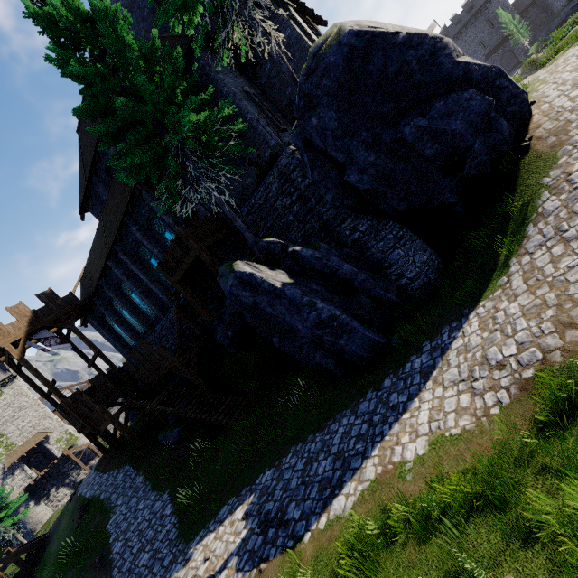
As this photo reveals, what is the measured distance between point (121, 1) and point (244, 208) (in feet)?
43.8

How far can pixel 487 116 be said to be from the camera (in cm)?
888

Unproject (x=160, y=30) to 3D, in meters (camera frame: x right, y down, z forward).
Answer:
(-6.93, -13.93, 15.56)

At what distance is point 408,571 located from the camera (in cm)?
445

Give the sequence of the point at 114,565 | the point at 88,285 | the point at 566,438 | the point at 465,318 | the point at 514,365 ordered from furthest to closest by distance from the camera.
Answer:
the point at 88,285 > the point at 114,565 > the point at 465,318 > the point at 514,365 > the point at 566,438

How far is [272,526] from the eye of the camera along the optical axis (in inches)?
294

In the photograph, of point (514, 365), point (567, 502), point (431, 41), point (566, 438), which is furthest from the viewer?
point (431, 41)

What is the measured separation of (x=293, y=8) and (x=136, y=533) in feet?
84.3

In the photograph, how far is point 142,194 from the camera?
1697 cm

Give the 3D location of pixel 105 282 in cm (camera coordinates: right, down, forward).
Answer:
(-1524, -56, 2397)

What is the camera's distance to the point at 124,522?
1377cm

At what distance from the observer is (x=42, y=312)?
23.0m

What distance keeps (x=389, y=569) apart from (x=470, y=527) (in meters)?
1.49

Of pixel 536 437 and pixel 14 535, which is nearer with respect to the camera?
pixel 536 437

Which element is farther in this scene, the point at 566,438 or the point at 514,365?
the point at 514,365

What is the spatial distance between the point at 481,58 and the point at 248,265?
3309 inches

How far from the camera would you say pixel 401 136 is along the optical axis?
897 cm

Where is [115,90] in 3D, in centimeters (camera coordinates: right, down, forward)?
(-657, -749, 1091)

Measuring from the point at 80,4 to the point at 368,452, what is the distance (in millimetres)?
16522

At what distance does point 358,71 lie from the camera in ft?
28.0

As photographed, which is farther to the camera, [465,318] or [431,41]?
[431,41]

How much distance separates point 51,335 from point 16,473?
33963 millimetres

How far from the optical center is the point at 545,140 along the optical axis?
870 centimetres
